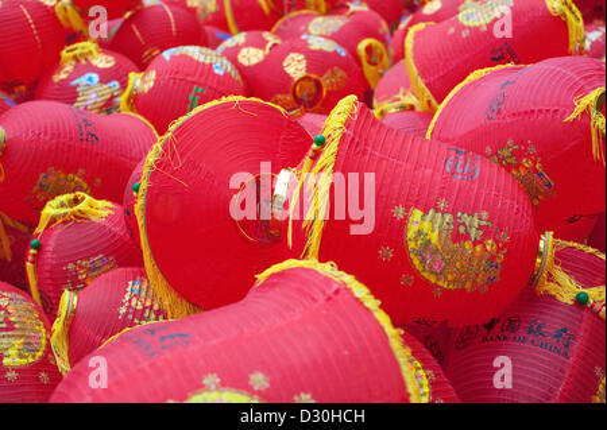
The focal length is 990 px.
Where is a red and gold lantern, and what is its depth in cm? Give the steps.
Pixel: (270, 349)
Edge pixels: (76, 365), (420, 345)
Span in the image = √((420 − 76)² + (365 − 345)²) = 345 px
Actual span ≈ 34.0 cm
Distance = focal length × actual span ÷ span in the image = 990 × 34.0 ÷ 345 = 97.6 cm
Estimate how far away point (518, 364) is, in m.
1.216
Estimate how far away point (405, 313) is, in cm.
120.3
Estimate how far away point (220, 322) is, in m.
1.007
